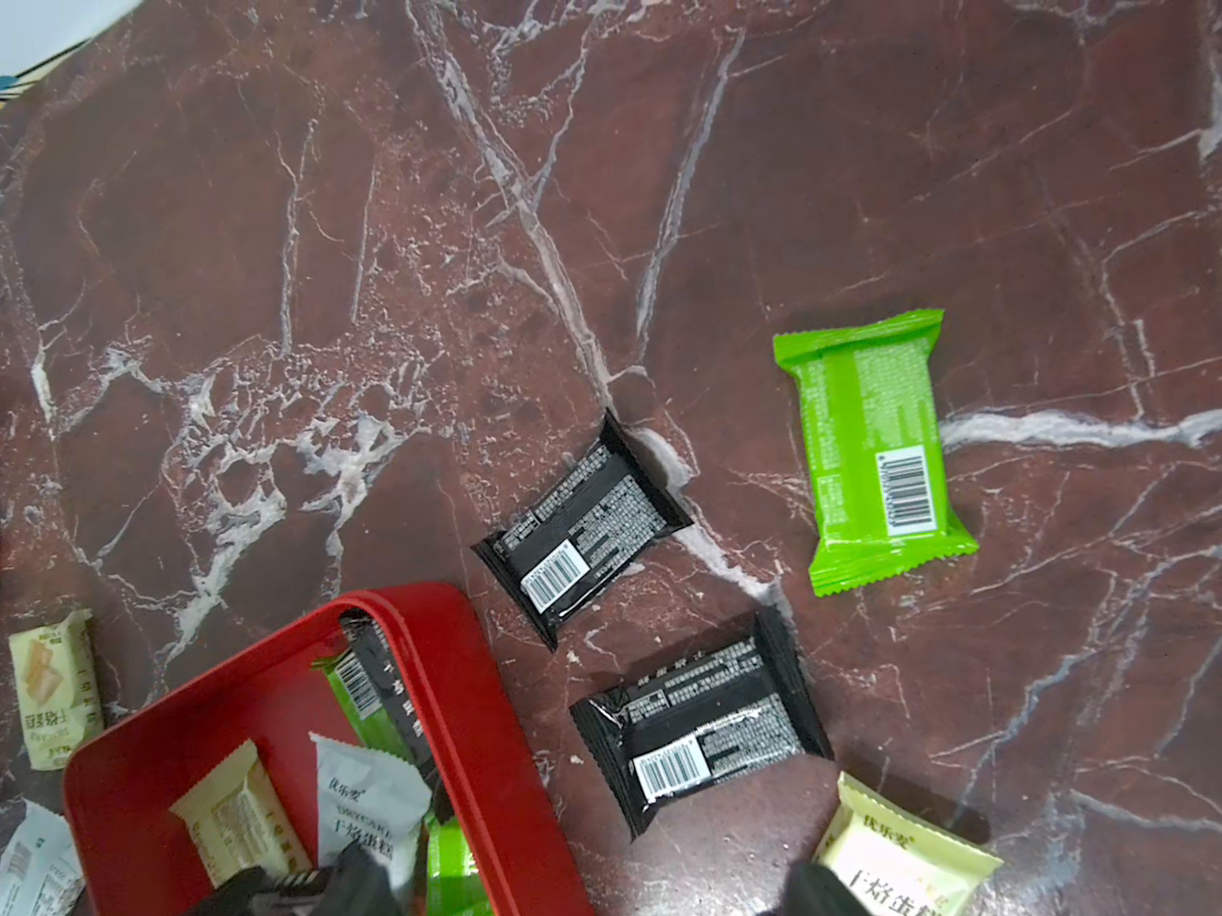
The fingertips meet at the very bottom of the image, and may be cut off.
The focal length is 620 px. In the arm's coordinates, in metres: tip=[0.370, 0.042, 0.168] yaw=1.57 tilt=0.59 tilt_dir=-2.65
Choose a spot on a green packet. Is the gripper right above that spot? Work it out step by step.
Green packet: at (889, 525)
Spot straight below the gripper: (700, 708)
Gap right in the picture ≈ 0.065 m
Gap up in the picture ≈ 0.062 m
Picture right, in the arm's axes = (cos(yaw), sin(yaw)) = (cos(1.57), sin(1.57)) = (0.001, 1.000)
Picture up, in the arm's axes = (-sin(yaw), cos(yaw)) = (-1.000, 0.001)
Move = gap right × picture right + gap up × picture up = 0.065 × (0.001, 1.000) + 0.062 × (-1.000, 0.001) = (-0.062, 0.065) m
New position = tip + move = (0.370, 0.042) + (-0.062, 0.065) = (0.308, 0.107) m
Distance to move = √((-0.062)² + 0.065²) = 0.090 m
Lined up (within 0.02 m)? 0.090 ≥ 0.02, so no
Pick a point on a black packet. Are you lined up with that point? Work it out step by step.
Black packet: at (590, 525)
Spot straight below the gripper: (700, 708)
Gap right in the picture ≈ -0.042 m
Gap up in the picture ≈ 0.063 m
Picture right, in the arm's axes = (cos(yaw), sin(yaw)) = (cos(1.57), sin(1.57)) = (0.001, 1.000)
Picture up, in the arm's axes = (-sin(yaw), cos(yaw)) = (-1.000, 0.001)
Move = gap right × picture right + gap up × picture up = -0.042 × (0.001, 1.000) + 0.063 × (-1.000, 0.001) = (-0.063, -0.042) m
New position = tip + move = (0.370, 0.042) + (-0.063, -0.042) = (0.307, 0.000) m
Distance to move = √((-0.063)² + (-0.042)²) = 0.076 m
Lined up (within 0.02 m)? 0.076 ≥ 0.02, so no
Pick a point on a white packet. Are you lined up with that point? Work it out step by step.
White packet: at (375, 797)
Spot straight below the gripper: (700, 708)
Gap right in the picture ≈ -0.127 m
Gap up in the picture ≈ -0.039 m
Picture right, in the arm's axes = (cos(yaw), sin(yaw)) = (cos(1.57), sin(1.57)) = (0.001, 1.000)
Picture up, in the arm's axes = (-sin(yaw), cos(yaw)) = (-1.000, 0.001)
Move = gap right × picture right + gap up × picture up = -0.127 × (0.001, 1.000) + (-0.039) × (-1.000, 0.001) = (0.039, -0.127) m
New position = tip + move = (0.370, 0.042) + (0.039, -0.127) = (0.409, -0.085) m
Distance to move = √(0.039² + (-0.127)²) = 0.133 m
Lined up (within 0.02 m)? 0.133 ≥ 0.02, so no
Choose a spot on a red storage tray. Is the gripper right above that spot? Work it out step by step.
Red storage tray: at (259, 698)
Spot straight below the gripper: (700, 708)
Gap right in the picture ≈ -0.218 m
Gap up in the picture ≈ -0.013 m
Picture right, in the arm's axes = (cos(yaw), sin(yaw)) = (cos(1.57), sin(1.57)) = (0.001, 1.000)
Picture up, in the arm's axes = (-sin(yaw), cos(yaw)) = (-1.000, 0.001)
Move = gap right × picture right + gap up × picture up = -0.218 × (0.001, 1.000) + (-0.013) × (-1.000, 0.001) = (0.013, -0.218) m
New position = tip + move = (0.370, 0.042) + (0.013, -0.218) = (0.383, -0.176) m
Distance to move = √(0.013² + (-0.218)²) = 0.218 m
Lined up (within 0.02 m)? 0.218 ≥ 0.02, so no
